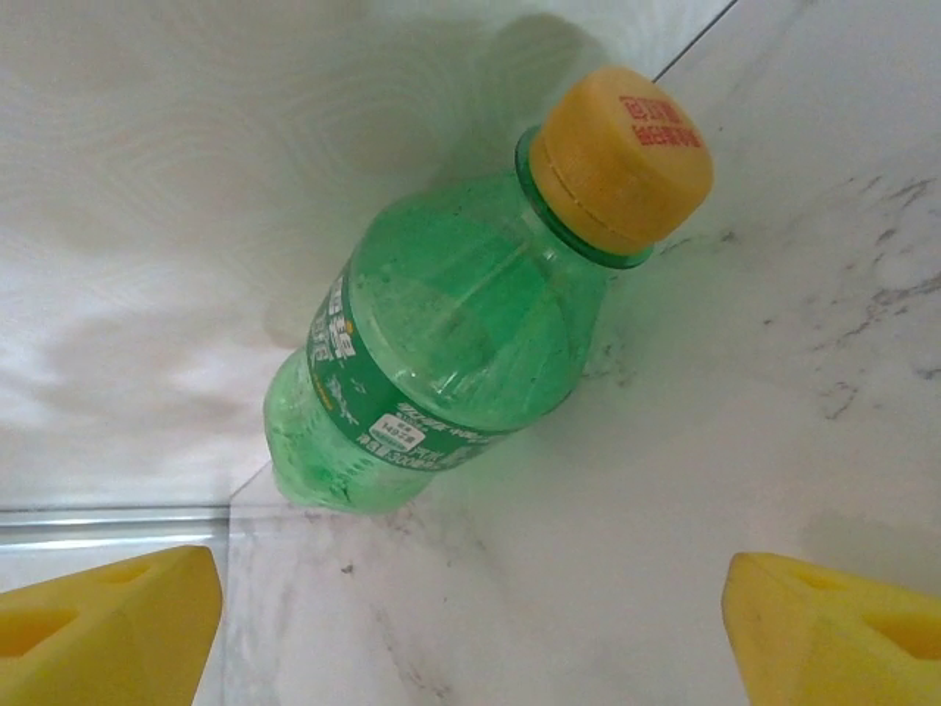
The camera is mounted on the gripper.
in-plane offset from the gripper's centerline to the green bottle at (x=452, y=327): Left by 0.5cm; up by 3.0cm.
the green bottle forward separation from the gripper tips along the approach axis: 3.6cm.
